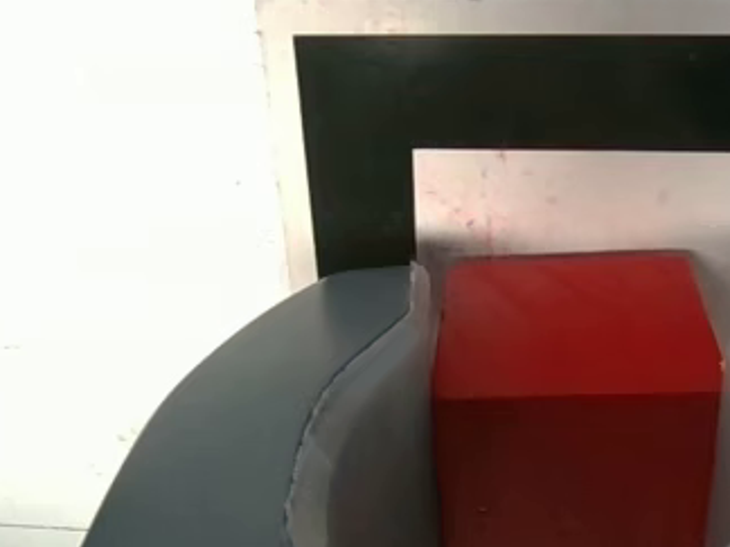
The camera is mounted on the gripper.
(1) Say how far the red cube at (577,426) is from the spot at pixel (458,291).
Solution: Around 34 mm.
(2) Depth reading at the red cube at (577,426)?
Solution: About 116 mm.
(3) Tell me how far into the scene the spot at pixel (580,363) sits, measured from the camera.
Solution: Somewhere near 120 mm.
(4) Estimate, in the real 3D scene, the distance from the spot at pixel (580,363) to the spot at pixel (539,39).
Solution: Around 51 mm.
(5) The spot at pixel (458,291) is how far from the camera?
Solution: 142 mm.
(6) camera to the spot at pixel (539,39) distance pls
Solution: Close to 136 mm.
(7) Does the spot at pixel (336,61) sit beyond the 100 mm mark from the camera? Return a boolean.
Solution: true
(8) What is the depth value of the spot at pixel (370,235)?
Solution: It's 156 mm away.
